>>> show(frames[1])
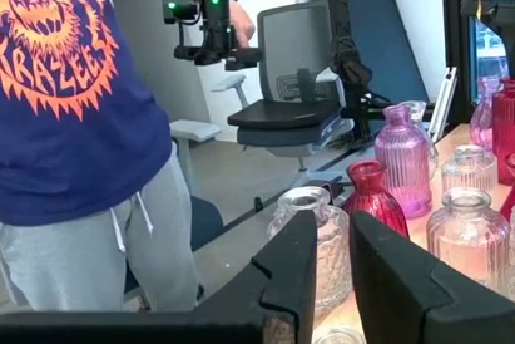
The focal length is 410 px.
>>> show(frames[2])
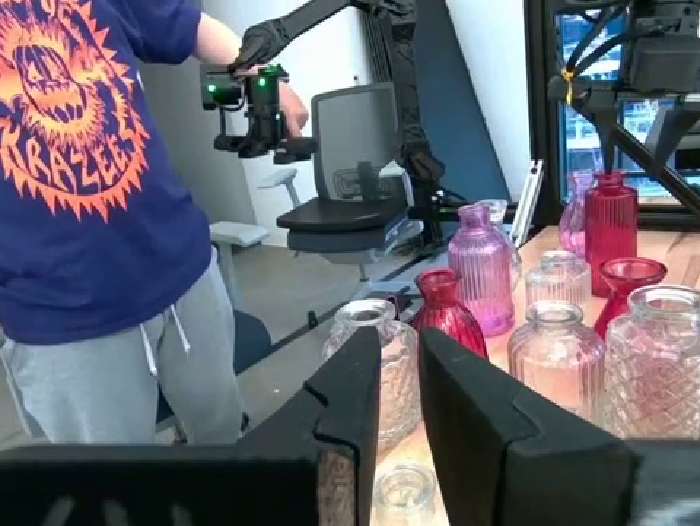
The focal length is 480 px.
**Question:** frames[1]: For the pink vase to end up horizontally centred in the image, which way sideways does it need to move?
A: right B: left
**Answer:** B

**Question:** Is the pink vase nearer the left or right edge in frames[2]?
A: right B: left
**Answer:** A

